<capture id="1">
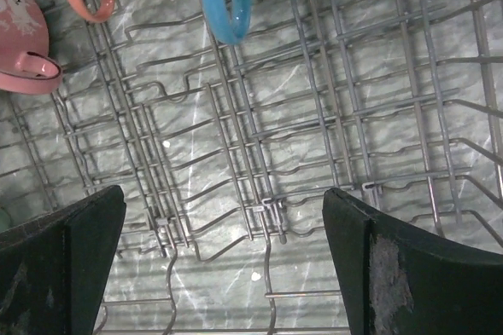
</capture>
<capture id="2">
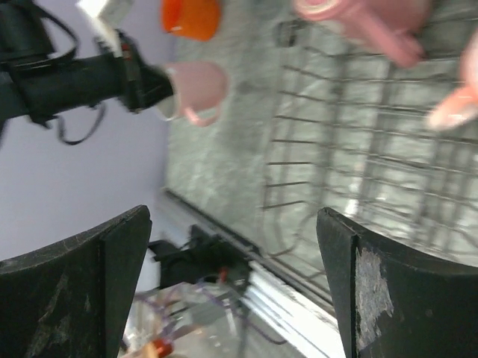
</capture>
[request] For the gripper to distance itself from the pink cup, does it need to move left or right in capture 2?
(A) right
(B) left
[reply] (B)
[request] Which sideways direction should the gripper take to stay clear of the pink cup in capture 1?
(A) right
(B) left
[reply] (A)
